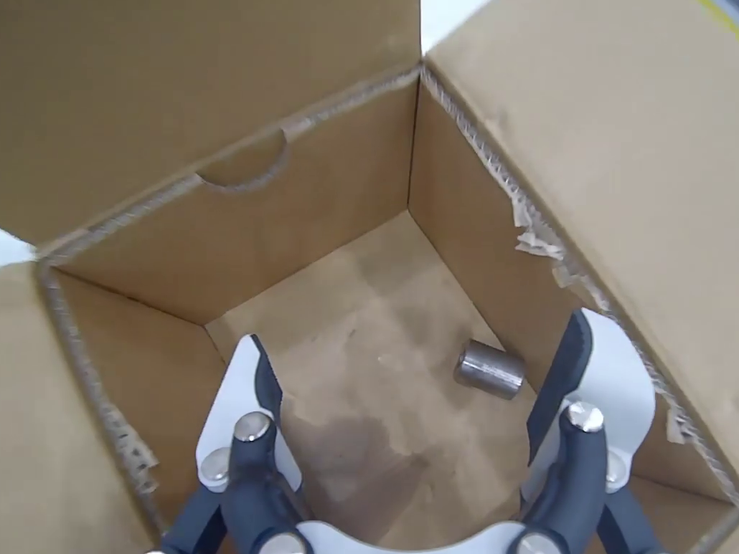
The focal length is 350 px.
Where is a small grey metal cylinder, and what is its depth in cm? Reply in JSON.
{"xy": [489, 369], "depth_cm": 28.5}
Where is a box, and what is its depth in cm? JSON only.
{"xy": [300, 231], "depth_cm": 27.5}
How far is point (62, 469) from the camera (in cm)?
14.1
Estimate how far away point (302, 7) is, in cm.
13.5
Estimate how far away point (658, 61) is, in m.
0.161
